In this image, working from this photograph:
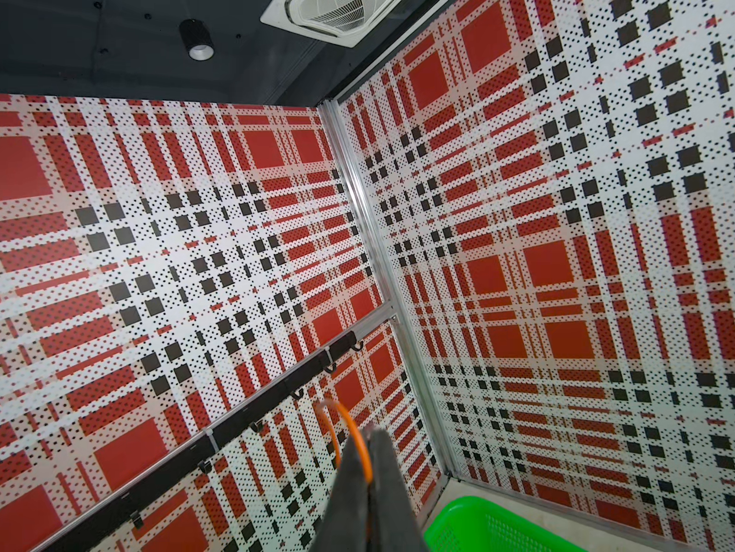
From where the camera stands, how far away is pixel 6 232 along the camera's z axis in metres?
0.358

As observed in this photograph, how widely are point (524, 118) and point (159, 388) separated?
692 mm

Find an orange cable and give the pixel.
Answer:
[361, 445]

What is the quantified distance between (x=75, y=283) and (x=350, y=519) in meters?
0.500

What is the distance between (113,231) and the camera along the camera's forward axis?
430 mm

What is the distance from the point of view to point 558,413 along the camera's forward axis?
637 mm

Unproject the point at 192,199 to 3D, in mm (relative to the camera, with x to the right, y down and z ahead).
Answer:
(-289, -118, 509)

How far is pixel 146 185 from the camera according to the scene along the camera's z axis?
466mm

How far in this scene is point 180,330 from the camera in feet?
1.553

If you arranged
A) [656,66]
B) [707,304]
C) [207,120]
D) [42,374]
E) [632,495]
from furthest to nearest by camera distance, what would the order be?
1. [632,495]
2. [207,120]
3. [707,304]
4. [656,66]
5. [42,374]

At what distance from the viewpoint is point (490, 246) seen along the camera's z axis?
2.032 ft

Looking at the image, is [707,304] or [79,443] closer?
[79,443]

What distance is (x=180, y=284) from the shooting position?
0.481m

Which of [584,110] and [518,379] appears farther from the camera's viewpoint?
[518,379]

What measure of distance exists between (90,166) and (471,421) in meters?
0.884

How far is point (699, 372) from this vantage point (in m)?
0.476

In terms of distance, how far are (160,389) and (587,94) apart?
2.441ft

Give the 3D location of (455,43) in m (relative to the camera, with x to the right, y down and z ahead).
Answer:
(0.156, -0.385, 0.544)
